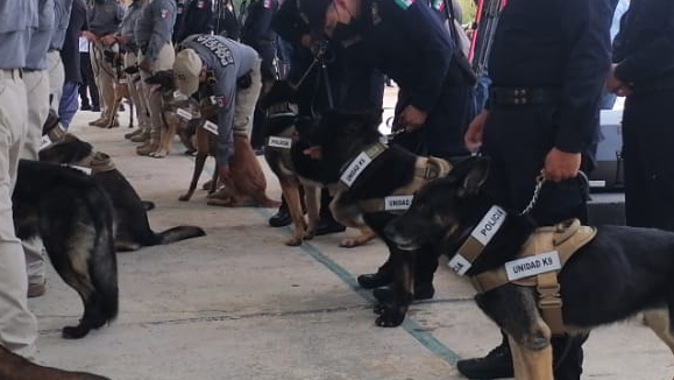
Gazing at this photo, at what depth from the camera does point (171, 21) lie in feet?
34.4

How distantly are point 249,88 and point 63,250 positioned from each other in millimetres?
3318

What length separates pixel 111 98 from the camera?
13421mm

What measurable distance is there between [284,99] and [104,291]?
8.00ft

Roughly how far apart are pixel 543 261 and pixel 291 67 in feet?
16.1

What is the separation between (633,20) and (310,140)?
1727mm

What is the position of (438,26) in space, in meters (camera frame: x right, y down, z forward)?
(0.52, -0.84, 5.14)

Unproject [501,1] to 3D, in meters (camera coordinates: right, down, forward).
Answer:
(1.00, -1.14, 6.06)

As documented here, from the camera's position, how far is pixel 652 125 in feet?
13.7

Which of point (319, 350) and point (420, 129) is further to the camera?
point (420, 129)

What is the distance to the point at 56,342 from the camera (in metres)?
4.39

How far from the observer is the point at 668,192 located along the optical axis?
4.13 meters

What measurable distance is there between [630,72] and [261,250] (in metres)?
2.79

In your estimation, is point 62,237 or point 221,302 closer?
point 62,237

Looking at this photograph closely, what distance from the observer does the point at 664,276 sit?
3.34 m

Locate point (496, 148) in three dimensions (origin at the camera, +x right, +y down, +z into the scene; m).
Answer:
(0.60, -0.16, 3.78)

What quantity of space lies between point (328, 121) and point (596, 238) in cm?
207

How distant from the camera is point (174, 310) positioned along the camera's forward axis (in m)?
4.89

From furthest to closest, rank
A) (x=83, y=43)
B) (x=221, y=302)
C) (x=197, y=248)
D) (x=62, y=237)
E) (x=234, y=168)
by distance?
(x=83, y=43) → (x=234, y=168) → (x=197, y=248) → (x=221, y=302) → (x=62, y=237)

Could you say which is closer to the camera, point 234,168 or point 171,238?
point 171,238

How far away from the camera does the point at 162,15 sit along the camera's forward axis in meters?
10.4

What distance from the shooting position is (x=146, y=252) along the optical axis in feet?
20.1

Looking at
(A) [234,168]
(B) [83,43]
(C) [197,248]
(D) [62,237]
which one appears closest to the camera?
(D) [62,237]
